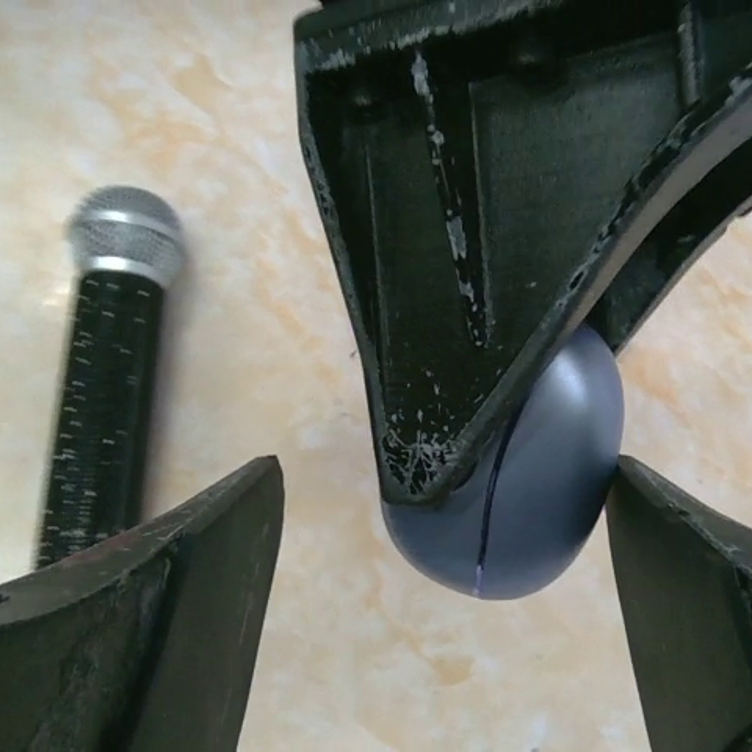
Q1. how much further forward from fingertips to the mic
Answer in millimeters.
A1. 163 mm

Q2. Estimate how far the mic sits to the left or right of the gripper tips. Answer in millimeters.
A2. 147 mm left

